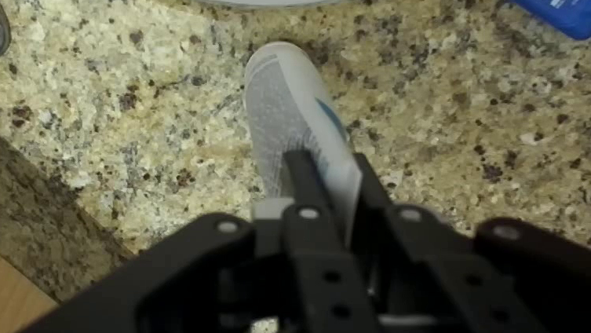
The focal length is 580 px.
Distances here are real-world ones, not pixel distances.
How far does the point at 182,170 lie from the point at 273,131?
0.569ft

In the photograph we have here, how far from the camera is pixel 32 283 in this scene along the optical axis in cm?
29.3

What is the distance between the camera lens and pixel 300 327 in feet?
0.300

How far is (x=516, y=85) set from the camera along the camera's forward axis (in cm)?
33.9

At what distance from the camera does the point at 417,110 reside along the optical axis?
345 mm

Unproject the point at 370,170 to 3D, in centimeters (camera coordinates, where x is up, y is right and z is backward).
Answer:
(-0.1, 1.9, -15.6)

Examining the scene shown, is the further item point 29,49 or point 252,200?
point 252,200

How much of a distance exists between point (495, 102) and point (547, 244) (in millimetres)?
236

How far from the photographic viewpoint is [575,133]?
0.354 metres

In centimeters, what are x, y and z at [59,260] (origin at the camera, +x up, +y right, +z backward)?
(-5.4, -13.6, -32.3)

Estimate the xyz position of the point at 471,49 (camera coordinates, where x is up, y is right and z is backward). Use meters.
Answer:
(0.066, 0.096, -0.329)

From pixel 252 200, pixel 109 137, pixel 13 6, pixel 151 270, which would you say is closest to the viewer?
pixel 151 270

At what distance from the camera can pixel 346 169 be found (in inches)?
6.02

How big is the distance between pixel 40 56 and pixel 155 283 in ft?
0.883

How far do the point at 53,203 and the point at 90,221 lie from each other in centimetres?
2.8

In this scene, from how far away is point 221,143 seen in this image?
0.351m

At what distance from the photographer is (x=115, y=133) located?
34.6cm

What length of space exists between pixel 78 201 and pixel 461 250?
0.991ft

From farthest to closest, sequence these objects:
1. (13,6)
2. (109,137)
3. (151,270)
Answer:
(109,137), (13,6), (151,270)

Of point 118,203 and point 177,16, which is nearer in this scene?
point 177,16

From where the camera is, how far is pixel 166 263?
0.106 m

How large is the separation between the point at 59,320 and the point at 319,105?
0.109 meters

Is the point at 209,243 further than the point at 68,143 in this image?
No
